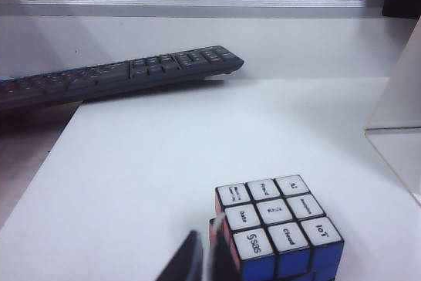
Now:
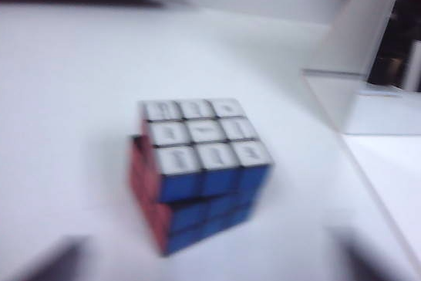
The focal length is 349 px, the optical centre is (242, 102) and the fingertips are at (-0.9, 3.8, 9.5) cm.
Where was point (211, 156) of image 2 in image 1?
[283, 237]
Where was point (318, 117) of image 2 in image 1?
[388, 178]
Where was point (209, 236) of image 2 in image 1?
out of view
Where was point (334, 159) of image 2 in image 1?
[411, 224]
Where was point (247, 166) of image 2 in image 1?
[317, 245]
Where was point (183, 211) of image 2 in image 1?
out of view
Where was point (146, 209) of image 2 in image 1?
out of view
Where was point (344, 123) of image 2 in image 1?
[417, 182]
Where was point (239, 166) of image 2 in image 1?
[310, 246]
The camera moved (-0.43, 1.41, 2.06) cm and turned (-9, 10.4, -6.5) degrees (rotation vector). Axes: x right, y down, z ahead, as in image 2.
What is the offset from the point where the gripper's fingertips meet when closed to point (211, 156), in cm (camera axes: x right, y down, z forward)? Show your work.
Same point in image 1: (283, 237)
Lens distortion: small
Corrected for the turn = (283, 237) rotated by (9, -10.4, 6.5) degrees = (207, 177)
Shift in y = 177 - 156 = 21 px
Pixels from centre = 177 - 102 = 75 px
Depth = (focal length × move down - pixels from centre × move ahead) / shift = (349 × 1.41 - 75 × 2.06) / 21 = (492.09 - 154.5) / 21 = 337.59 / 21 = 16.1 cm
Right of the camera = (x - centre x) × depth / focal length = (211 - 242) × 16.1 / 349 = -1.4 cm
Down from the camera = (y - centre y) × depth / focal length = (156 - 102) × 16.1 / 349 = 2.5 cm
Offset = (right, down, depth) - fingertips = (-1.4, 2.5, 16.1) - (-0.9, 3.8, 9.5) = (-0.5, -1.3, 6.6) cm
Is that point where the fingertips would close? no
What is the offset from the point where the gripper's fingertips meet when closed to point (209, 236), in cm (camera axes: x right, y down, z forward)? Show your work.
Same point in image 1: out of view, so can't triangulate
Depth ≈ 19.7 cm
Right of the camera = (x - centre x) × depth / focal length = (209 - 242) × 19.7 / 349 = -1.9 cm
Down from the camera = (y - centre y) × depth / focal length = (236 - 102) × 19.7 / 349 = 7.6 cm
Offset = (right, down, depth) - fingertips = (-1.9, 7.6, 19.7) - (-0.9, 3.8, 9.5) = (-1.0, 3.8, 10.2) cm
Is that point where the fingertips would close? no
